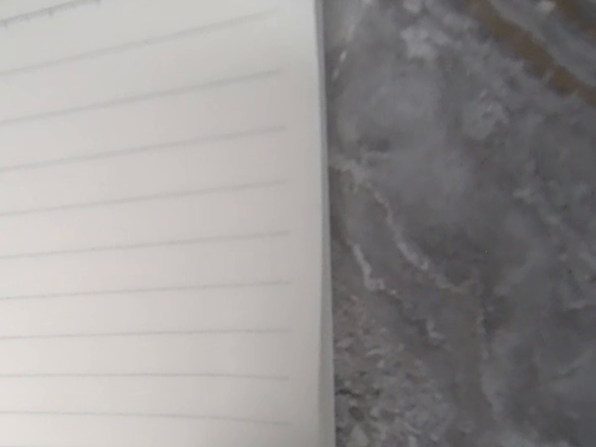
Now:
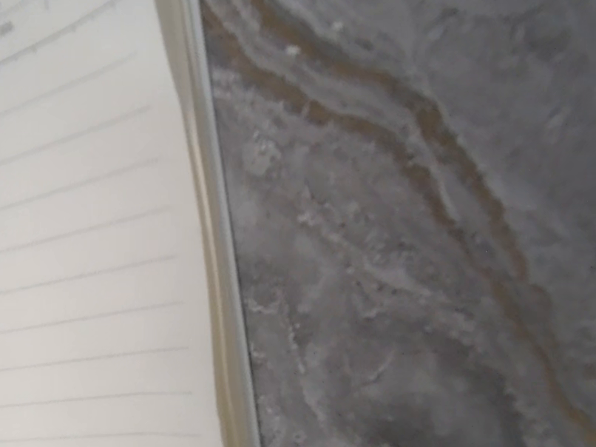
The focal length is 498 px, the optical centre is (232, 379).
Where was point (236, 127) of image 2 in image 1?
[462, 79]
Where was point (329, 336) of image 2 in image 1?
[525, 323]
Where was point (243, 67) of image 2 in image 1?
[483, 15]
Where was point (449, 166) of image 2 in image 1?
out of view
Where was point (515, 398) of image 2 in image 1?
out of view
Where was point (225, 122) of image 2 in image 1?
[450, 71]
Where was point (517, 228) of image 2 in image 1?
out of view
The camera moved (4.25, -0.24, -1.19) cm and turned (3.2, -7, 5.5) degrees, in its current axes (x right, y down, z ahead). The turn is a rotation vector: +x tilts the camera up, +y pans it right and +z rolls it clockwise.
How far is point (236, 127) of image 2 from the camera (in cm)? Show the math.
In image 1: (462, 79)
Lens distortion: small, but non-square pixels can throw off triangulation
Depth ≈ 9.1 cm
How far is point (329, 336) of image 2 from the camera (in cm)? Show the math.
In image 1: (525, 323)
Lens distortion: small
Corrected for the turn = (525, 323) rotated by (-3.2, 7, -5.5) degrees = (605, 314)
Parallax in x = 605 - 329 = 276 px
Pixels from centre = 605 - 232 = 373 px
Depth = (focal length · move right - pixels from centre · move ahead) / parallax = (498 · 4.25 - 373 · (-1.19)) / 276 = (2116.5 - (-443.87)) / 276 = 2560.37 / 276 = 9.3 cm
